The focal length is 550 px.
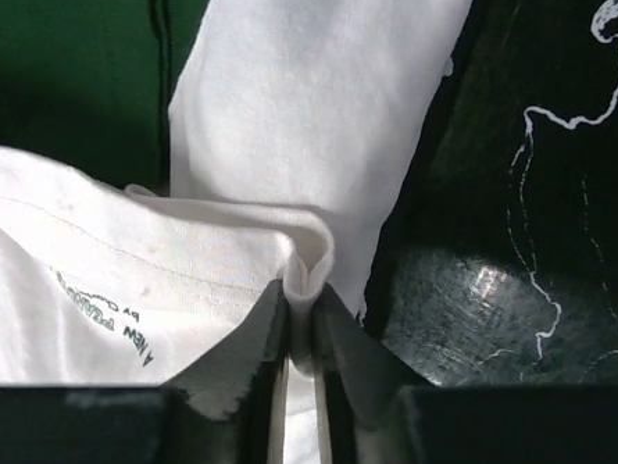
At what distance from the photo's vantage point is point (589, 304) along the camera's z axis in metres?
0.140

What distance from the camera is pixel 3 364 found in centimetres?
26.6

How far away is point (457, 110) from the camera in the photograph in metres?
0.137

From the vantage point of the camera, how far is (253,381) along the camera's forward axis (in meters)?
0.081

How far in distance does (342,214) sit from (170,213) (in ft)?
0.166

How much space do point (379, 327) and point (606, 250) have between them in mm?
72

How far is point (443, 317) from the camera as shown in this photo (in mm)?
164

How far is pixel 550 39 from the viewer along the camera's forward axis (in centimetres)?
12.0

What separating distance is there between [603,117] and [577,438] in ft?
0.356

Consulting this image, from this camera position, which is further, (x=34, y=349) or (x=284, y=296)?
(x=34, y=349)

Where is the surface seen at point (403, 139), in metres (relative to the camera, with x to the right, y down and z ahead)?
(0.023, -0.023, 0.135)

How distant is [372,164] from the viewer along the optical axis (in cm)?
13.4

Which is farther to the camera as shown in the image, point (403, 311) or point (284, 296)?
point (403, 311)

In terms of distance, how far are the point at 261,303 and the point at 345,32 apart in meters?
0.064

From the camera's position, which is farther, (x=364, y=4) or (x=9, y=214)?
(x=9, y=214)

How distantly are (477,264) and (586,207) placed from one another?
3.3 cm

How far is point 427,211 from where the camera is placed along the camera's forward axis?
0.500 ft

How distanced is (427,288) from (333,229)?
0.040 m

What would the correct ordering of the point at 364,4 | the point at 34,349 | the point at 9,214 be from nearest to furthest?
the point at 364,4 < the point at 9,214 < the point at 34,349

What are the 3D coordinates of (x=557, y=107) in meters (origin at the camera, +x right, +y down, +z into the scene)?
(0.057, -0.029, 0.125)

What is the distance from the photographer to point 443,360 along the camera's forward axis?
17.0cm

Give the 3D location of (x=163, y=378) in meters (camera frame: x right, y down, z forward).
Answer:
(-0.053, 0.053, 0.198)

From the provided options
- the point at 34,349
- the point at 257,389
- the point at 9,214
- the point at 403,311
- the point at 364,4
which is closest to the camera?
the point at 257,389
